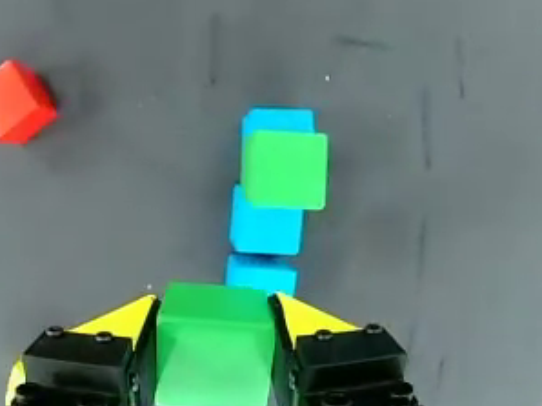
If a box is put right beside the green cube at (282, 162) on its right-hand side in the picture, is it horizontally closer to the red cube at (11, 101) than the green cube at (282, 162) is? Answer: no
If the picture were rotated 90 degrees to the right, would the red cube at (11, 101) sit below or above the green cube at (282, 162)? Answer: above
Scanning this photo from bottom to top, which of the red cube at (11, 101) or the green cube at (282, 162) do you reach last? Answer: the red cube
